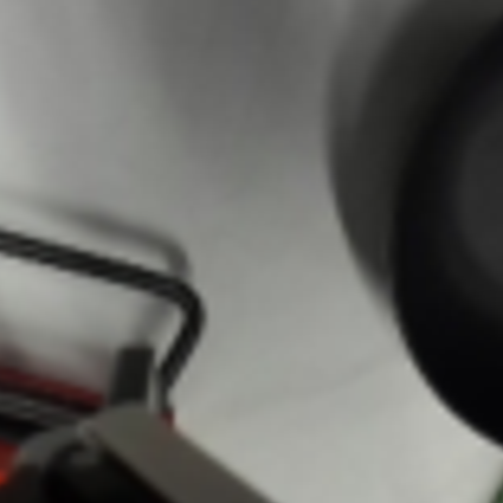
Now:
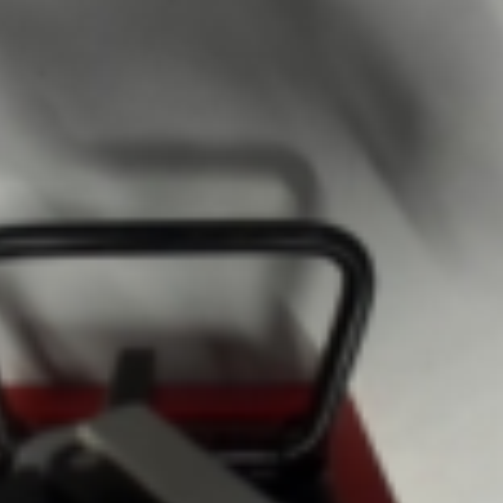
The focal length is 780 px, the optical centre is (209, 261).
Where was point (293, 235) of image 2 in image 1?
[162, 283]
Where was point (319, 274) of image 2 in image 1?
[170, 315]
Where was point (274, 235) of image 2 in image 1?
[150, 280]
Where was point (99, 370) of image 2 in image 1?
[6, 349]
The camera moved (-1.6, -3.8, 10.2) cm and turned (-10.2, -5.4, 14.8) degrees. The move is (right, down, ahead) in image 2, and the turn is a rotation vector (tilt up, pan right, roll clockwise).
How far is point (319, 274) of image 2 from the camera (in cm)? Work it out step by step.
Match in image 1: (170, 315)
Lens distortion: small
With the camera's turn undone = (170, 315) rotated by (10.2, 5.4, -14.8) degrees = (240, 176)
Disparity in y = 176 - 274 = -98 px
Pixels from centre = 176 - 261 = -85 px
Depth = (focal length * move down - pixels from centre * move ahead) / disparity = (780 * (-3.8) - (-85) * 10.2) / (-98) = (-2964 - (-867)) / (-98) = -2097 / (-98) = 21.4 cm
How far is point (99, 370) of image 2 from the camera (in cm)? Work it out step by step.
Match in image 1: (6, 349)
Lens distortion: small
With the camera's turn undone = (6, 349) rotated by (10.2, 5.4, -14.8) degrees = (94, 249)
Disparity in y = 249 - 370 = -121 px
Pixels from centre = 249 - 261 = -12 px
Depth = (focal length * move down - pixels from centre * move ahead) / disparity = (780 * (-3.8) - (-12) * 10.2) / (-121) = (-2964 - (-122.4)) / (-121) = -2841.6 / (-121) = 23.5 cm
